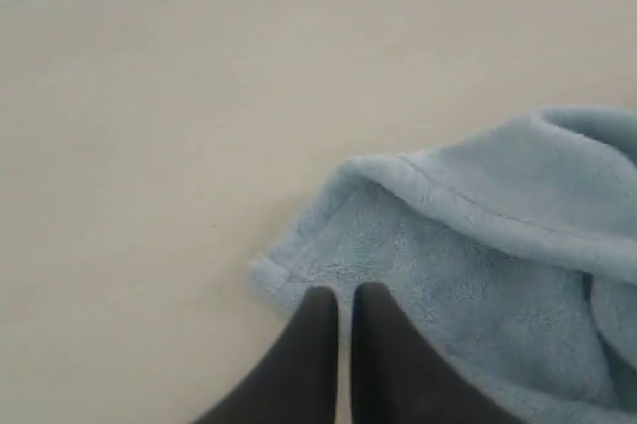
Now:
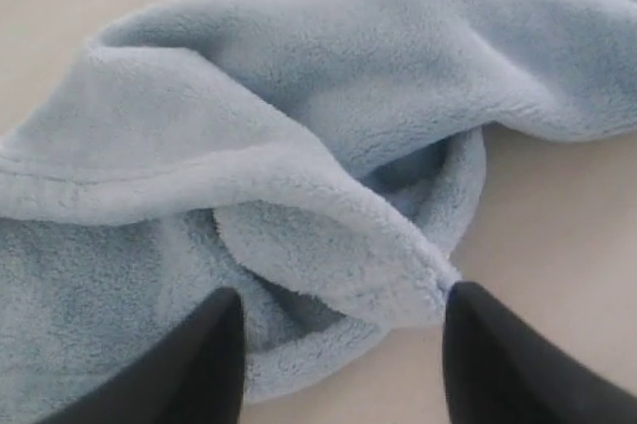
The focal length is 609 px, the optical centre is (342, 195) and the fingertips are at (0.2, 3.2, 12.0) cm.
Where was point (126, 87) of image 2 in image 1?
[558, 159]
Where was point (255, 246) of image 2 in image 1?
[627, 324]
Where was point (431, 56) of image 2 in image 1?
out of view
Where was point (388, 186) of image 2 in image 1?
out of view
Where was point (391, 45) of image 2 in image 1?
out of view
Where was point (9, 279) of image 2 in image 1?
[395, 251]
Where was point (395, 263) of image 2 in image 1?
out of view
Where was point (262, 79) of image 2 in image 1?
out of view
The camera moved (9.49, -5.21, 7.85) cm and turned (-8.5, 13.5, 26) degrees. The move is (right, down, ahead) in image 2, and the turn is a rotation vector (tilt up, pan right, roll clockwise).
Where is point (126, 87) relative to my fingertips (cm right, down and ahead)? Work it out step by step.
In image 1: (558, 159)
Lens distortion: small
Without the rotation = (558, 159) rotated by (8.5, -13.5, -26) degrees = (358, 15)
Shift in x = 358 − 126 = 232 px
Pixels from centre = 358 − 342 = 16 px
Depth = (focal length × move right − pixels from centre × move ahead) ÷ shift = (609 × 9.49 − 16 × 7.85) ÷ 232 = (5779.41 − 125.6) ÷ 232 = 5653.81 ÷ 232 = 24.4 cm
Right of the camera = (x − centre x) × depth ÷ focal length = (126 − 342) × 24.4 ÷ 609 = -8.7 cm
Down from the camera = (y − centre y) × depth ÷ focal length = (87 − 195) × 24.4 ÷ 609 = -4.3 cm
Offset = (right, down, depth) − fingertips = (-8.7, -4.3, 24.4) − (0.2, 3.2, 12.0) = (-8.9, -7.5, 12.4) cm
Would closing now pinch that exact spot? no
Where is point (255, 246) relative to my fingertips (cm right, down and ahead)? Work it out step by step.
In image 1: (627, 324)
Lens distortion: small
Without the rotation = (627, 324) rotated by (8.5, -13.5, -26) degrees = (475, 133)
Shift in x = 475 − 255 = 220 px
Pixels from centre = 475 − 342 = 133 px
Depth = (focal length × move right − pixels from centre × move ahead) ÷ shift = (609 × 9.49 − 133 × 7.85) ÷ 220 = (5779.41 − 1044.05) ÷ 220 = 4735.36 ÷ 220 = 21.5 cm
Right of the camera = (x − centre x) × depth ÷ focal length = (255 − 342) × 21.5 ÷ 609 = -3.1 cm
Down from the camera = (y − centre y) × depth ÷ focal length = (246 − 195) × 21.5 ÷ 609 = 1.8 cm
Offset = (right, down, depth) − fingertips = (-3.1, 1.8, 21.5) − (0.2, 3.2, 12.0) = (-3.3, -1.4, 9.5) cm
Would closing now pinch that exact spot? no
